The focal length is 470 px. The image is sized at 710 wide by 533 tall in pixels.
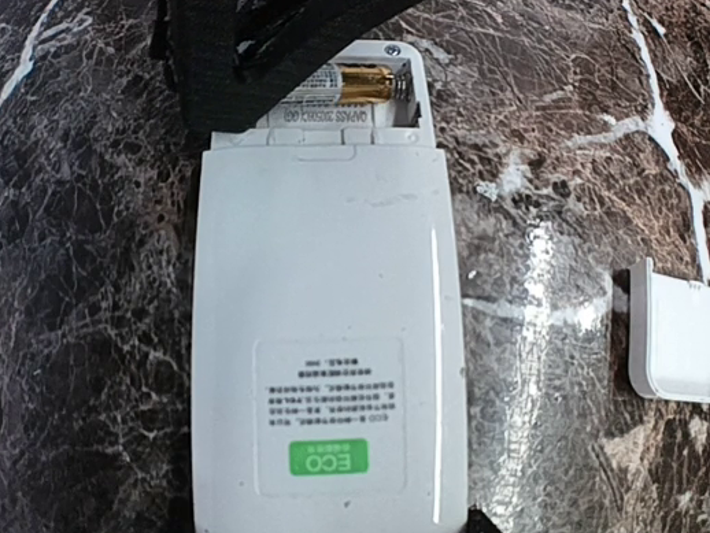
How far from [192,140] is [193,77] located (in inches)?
1.71

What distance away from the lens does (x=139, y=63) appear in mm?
123

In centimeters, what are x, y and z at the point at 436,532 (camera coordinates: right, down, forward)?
(1.7, 5.1, 8.0)

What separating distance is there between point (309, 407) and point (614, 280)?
89 mm

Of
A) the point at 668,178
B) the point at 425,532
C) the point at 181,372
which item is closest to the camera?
the point at 425,532

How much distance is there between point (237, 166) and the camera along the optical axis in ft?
0.32

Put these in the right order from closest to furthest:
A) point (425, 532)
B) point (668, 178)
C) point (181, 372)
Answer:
point (425, 532) < point (181, 372) < point (668, 178)

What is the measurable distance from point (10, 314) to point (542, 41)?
18.1cm

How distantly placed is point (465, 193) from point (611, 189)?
0.157 feet

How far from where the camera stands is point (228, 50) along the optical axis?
0.240 feet

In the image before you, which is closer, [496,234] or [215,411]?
[215,411]

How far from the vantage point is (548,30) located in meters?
0.14

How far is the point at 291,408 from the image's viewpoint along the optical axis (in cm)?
8.5

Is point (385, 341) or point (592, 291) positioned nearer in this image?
point (385, 341)

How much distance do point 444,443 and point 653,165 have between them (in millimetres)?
112

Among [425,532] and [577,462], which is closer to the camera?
[425,532]

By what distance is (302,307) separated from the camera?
0.09 meters

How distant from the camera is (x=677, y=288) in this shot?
0.12 m

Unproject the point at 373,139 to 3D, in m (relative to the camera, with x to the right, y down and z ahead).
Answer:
(0.004, -0.028, 0.103)

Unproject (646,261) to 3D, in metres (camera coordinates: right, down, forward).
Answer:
(0.077, -0.002, 0.109)

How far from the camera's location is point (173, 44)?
0.235 feet

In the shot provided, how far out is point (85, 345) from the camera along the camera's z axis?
0.10 metres

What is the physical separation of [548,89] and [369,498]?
125 millimetres
